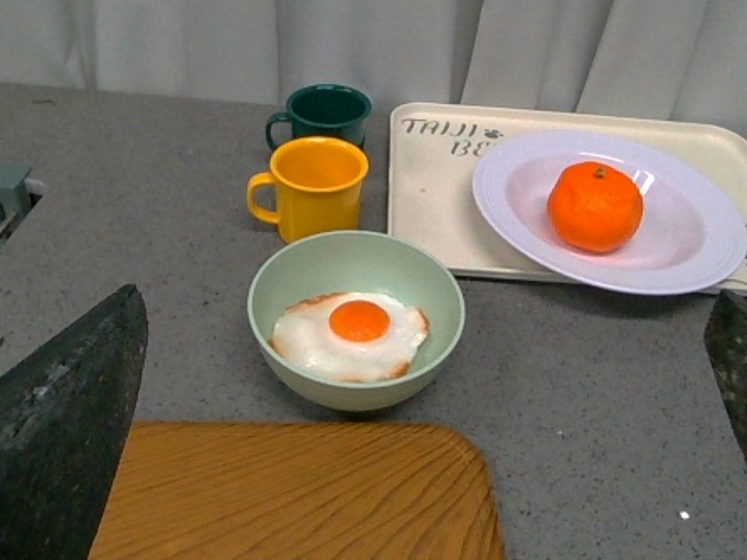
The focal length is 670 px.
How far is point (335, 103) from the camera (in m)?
0.644
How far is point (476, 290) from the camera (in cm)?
52.3
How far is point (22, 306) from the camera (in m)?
0.484
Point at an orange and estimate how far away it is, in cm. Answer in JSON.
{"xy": [593, 202], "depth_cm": 52.7}
